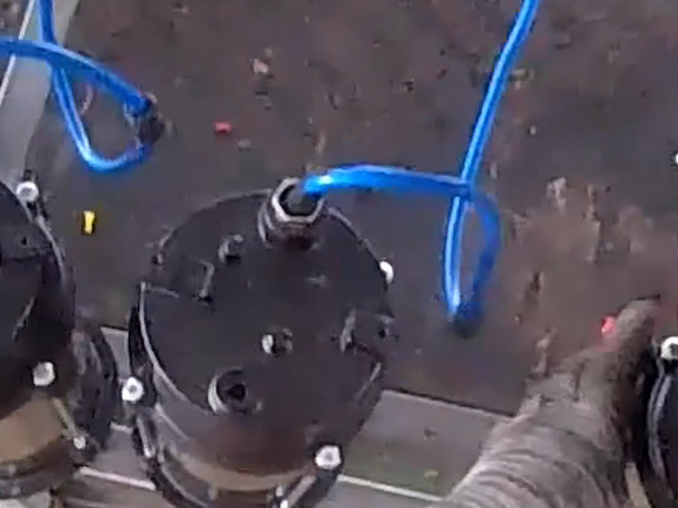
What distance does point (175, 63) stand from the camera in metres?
0.745

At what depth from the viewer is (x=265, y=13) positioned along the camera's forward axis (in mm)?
781

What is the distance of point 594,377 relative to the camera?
504 millimetres

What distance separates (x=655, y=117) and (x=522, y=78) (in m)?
0.104

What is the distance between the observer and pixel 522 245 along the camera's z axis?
747 mm

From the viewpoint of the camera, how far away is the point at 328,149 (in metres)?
0.747

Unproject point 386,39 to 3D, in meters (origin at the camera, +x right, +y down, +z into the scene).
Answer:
(0.033, -0.169, 0.785)

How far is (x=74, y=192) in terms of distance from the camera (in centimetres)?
68.6

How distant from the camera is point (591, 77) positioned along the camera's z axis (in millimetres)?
798

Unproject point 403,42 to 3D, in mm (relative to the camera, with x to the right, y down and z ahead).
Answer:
(46, -166, 785)

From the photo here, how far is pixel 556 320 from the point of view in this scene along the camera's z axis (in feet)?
2.398

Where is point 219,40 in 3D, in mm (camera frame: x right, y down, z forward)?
(-97, -168, 763)

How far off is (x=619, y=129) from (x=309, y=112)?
23.9cm

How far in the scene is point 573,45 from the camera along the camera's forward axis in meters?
0.799

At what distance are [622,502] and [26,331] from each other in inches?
10.99
